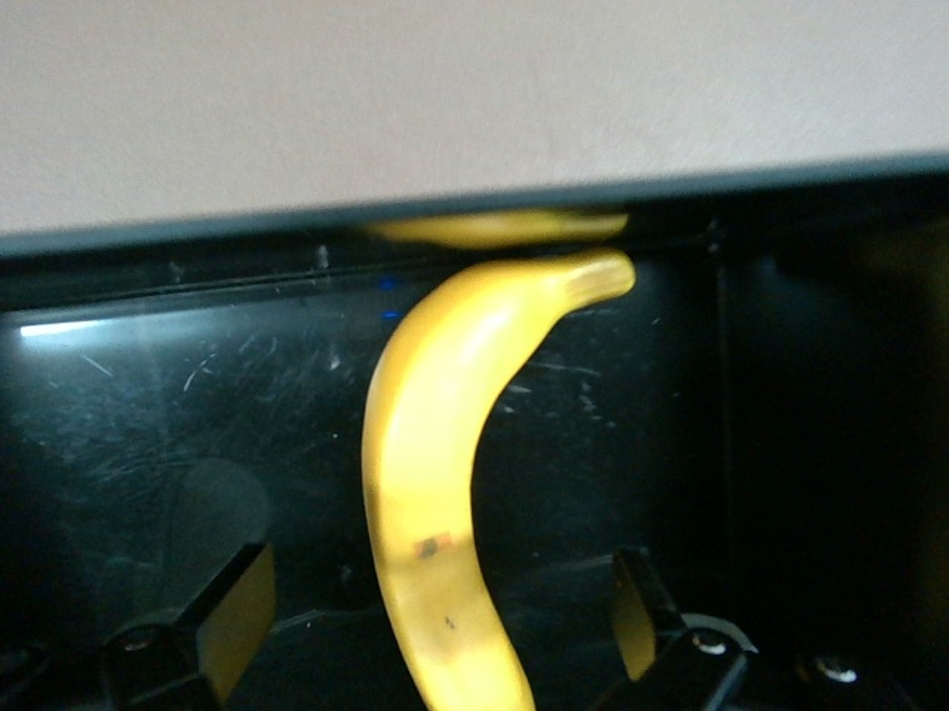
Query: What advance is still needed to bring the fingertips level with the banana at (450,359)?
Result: 0.9 cm.
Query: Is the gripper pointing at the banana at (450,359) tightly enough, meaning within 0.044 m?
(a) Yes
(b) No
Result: b
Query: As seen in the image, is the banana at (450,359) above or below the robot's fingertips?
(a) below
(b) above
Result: b
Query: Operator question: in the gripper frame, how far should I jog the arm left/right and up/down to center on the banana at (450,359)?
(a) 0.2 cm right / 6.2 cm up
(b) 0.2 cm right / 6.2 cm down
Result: a
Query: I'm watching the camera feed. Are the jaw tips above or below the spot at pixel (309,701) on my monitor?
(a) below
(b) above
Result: b
